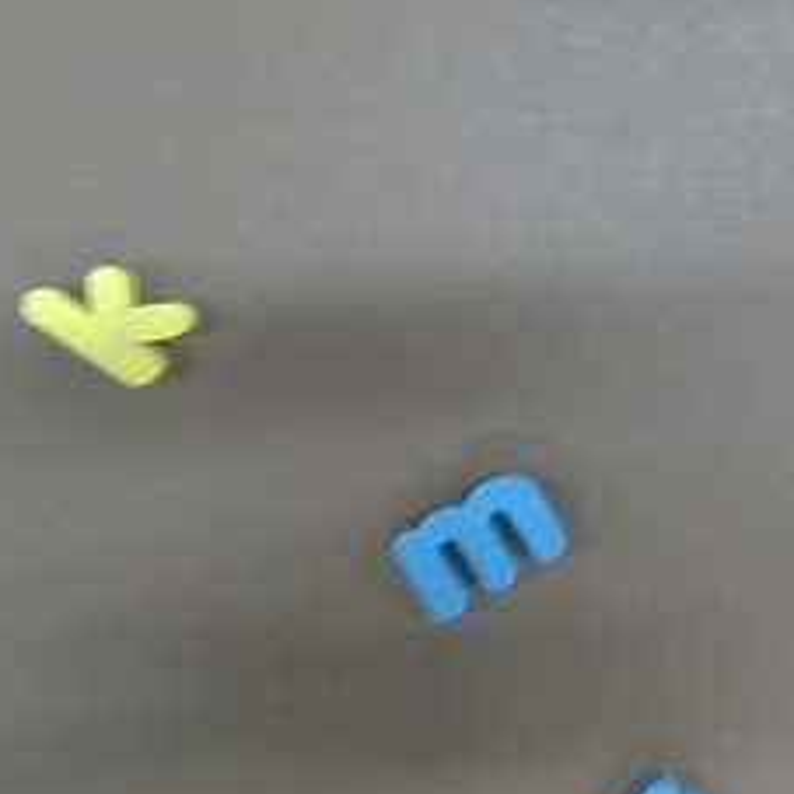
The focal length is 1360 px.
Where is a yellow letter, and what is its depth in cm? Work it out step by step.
Pixel: (110, 320)
Opposite edges: (79, 359), (133, 273)
Span in pixels = √((133 - 79)² + (359 - 273)²) = 102 px
Real span ≈ 2.3 cm
Depth = focal length · real span / span in pixels = 1360 · 2.3 / 102 = 30.7 cm
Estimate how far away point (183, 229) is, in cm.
31.5
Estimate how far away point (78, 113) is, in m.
0.311
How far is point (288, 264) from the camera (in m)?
0.317
